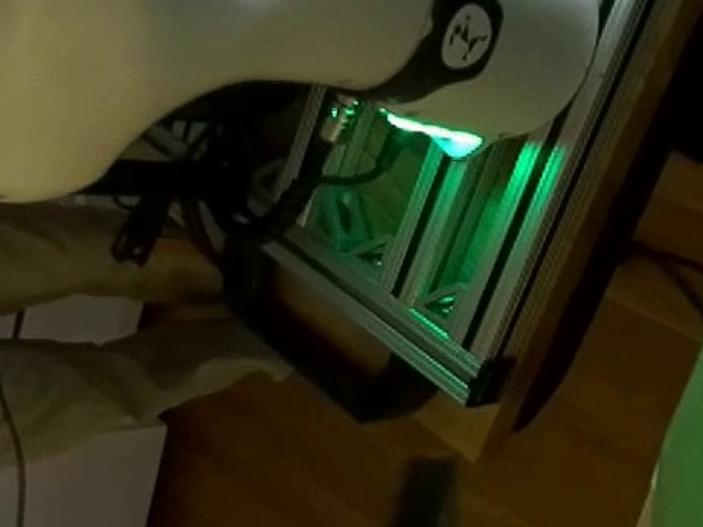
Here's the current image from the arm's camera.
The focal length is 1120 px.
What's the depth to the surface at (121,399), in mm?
Around 1731 millimetres.
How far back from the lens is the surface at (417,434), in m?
It's 1.955 metres away.
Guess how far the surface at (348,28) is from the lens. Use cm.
It's roughly 60.1 centimetres from the lens.
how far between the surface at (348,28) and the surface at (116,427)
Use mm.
Best guess: 1253 millimetres.
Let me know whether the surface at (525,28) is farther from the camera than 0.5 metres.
Yep
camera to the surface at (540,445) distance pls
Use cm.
About 176.7 centimetres.
